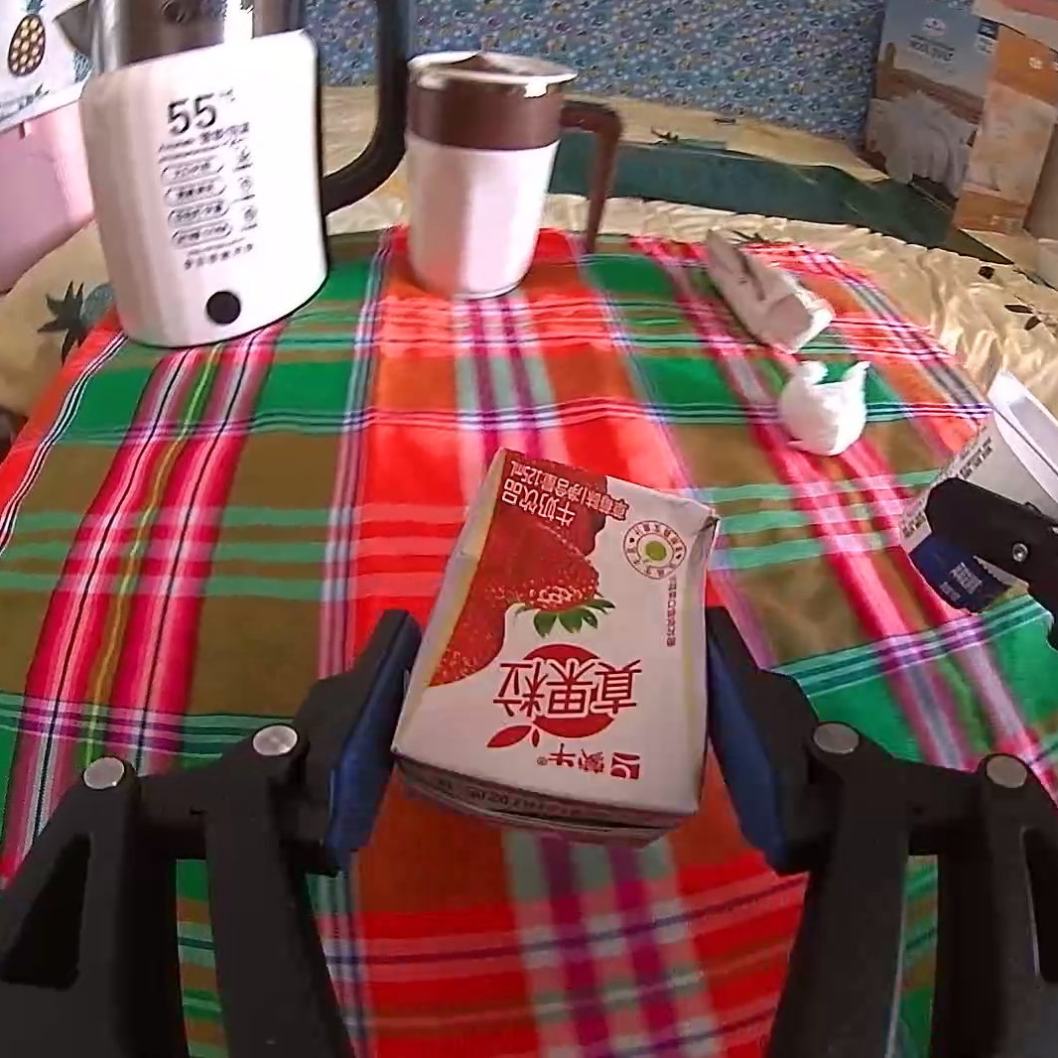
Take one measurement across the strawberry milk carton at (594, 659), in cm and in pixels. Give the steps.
Actual size ≈ 5.1 cm
Opposite edges: (430, 614), (707, 691)
Size in pixels = √((707 - 430)² + (691 - 614)²) = 288 px
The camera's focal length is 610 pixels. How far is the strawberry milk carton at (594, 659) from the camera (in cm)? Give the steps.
Depth = focal length · actual size / size in pixels = 610 · 5.1 / 288 = 10.8 cm
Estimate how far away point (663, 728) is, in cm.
9.5
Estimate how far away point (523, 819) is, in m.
0.096
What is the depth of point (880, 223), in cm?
95.1
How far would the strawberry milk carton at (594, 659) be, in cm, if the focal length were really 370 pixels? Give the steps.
Depth = focal length · actual size / size in pixels = 370 · 5.1 / 288 = 6.6 cm
